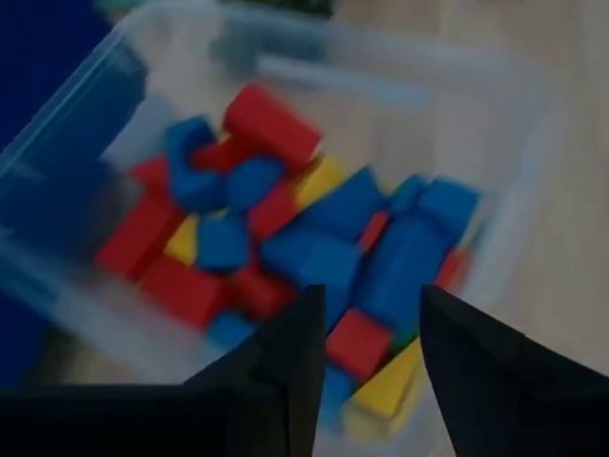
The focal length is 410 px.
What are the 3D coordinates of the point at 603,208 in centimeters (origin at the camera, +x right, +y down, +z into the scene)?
(22.1, -1.5, 28.4)

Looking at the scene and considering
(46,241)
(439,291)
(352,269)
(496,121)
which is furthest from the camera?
(496,121)

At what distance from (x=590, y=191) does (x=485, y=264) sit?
0.334 feet

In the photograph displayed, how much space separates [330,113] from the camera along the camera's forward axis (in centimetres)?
39.0

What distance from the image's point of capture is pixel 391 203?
265 mm

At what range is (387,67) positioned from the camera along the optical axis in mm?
399

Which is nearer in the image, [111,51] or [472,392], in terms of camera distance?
[472,392]

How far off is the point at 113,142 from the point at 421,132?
0.801ft

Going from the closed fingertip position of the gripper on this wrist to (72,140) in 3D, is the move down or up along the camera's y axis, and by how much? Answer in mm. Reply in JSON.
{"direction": "up", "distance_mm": 77}

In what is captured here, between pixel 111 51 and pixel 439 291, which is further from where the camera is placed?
pixel 111 51

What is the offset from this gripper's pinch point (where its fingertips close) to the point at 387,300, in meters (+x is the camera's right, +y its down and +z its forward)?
(0.027, 0.020, 0.115)

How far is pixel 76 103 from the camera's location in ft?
0.90

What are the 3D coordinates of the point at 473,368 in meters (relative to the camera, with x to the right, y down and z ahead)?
(0.031, 0.026, 0.072)

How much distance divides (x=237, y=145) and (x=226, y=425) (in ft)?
0.86

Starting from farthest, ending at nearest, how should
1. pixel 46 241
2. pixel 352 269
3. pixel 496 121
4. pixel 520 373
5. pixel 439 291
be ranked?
1. pixel 496 121
2. pixel 46 241
3. pixel 352 269
4. pixel 439 291
5. pixel 520 373

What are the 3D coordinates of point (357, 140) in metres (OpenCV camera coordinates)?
(0.048, -0.079, 0.368)

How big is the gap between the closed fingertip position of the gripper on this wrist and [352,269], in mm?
125

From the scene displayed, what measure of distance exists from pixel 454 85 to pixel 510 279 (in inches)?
7.54

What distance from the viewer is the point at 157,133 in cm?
30.1

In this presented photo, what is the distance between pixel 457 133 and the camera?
1.132 ft

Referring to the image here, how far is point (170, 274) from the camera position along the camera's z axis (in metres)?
0.27

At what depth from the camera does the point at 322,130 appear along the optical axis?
0.38 m

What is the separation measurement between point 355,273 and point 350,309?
0.068ft

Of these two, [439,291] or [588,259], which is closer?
[439,291]

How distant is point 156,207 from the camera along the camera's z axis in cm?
28.1

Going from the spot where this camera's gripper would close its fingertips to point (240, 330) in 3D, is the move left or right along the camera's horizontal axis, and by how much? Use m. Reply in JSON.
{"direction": "left", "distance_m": 0.057}

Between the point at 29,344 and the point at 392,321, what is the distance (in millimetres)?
237
